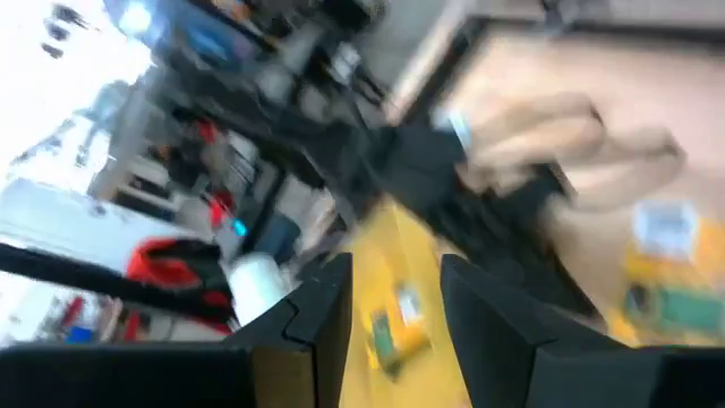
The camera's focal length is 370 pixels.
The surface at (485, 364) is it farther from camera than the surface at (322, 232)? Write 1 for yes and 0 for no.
0

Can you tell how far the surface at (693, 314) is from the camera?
around 10.5 inches

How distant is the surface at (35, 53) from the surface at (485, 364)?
around 197.6 inches

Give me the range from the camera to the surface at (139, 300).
around 26.1 inches

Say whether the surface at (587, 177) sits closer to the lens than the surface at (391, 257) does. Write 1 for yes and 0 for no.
1

